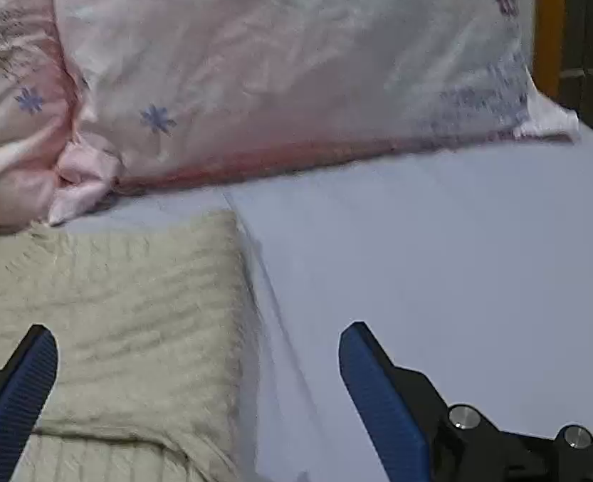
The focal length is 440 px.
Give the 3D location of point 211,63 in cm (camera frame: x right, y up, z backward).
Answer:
(-6.0, 13.2, -30.3)

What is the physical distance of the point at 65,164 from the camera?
33.8 cm

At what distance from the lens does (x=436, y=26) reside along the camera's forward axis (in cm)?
30.5

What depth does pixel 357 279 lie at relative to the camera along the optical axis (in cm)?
27.3

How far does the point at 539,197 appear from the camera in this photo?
32.0 centimetres

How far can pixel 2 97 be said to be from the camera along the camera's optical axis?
0.303 m

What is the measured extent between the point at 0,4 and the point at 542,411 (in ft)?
1.609

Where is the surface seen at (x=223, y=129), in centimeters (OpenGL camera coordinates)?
(-5.5, 8.7, -33.0)

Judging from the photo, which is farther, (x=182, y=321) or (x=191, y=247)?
(x=191, y=247)

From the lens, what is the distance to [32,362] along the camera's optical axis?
0.087m

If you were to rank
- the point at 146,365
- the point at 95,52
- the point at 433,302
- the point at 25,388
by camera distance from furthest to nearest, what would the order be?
1. the point at 95,52
2. the point at 433,302
3. the point at 146,365
4. the point at 25,388

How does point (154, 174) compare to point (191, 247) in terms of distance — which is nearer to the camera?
point (191, 247)

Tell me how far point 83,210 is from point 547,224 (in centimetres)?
38.0

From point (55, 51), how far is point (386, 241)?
331 millimetres

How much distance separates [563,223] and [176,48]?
324 millimetres

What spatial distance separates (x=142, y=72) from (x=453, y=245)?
26.1cm

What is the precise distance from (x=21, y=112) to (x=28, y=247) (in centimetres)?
12.2

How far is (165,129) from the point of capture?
325mm

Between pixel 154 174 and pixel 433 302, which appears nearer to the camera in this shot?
pixel 433 302

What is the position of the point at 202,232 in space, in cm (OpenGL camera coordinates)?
(-6.3, 0.6, -29.1)

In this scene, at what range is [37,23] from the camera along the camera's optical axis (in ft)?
1.019

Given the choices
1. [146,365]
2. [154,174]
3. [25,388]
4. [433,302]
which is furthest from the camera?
[154,174]

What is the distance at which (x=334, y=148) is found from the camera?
1.203 ft
